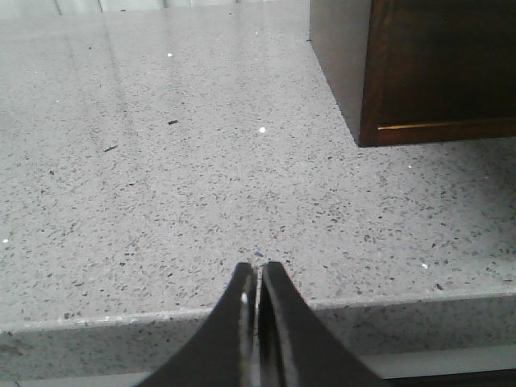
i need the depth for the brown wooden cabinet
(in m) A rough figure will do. around 0.23 meters
